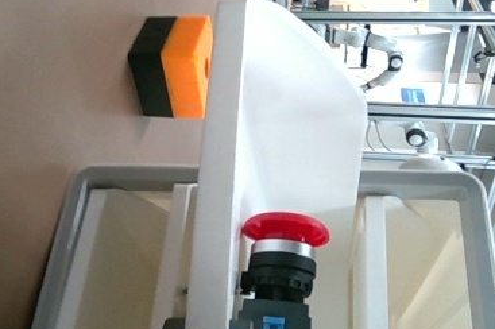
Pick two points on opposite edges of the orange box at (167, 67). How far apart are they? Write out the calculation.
Real size: about 9.8 cm
Edge pixels: (164, 116), (172, 17)
Apparent size = sqrt((172 - 164)^2 + (116 - 17)^2) = 99 px
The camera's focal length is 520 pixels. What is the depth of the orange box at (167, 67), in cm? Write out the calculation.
Distance from the camera = focal length * real size / apparent size = 520 * 9.8 / 99 = 51.5 cm
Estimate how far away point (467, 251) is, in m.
0.340
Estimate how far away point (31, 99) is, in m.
0.332
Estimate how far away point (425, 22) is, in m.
1.952
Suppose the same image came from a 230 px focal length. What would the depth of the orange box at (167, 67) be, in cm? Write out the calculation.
Distance from the camera = focal length * real size / apparent size = 230 * 9.8 / 99 = 22.8 cm
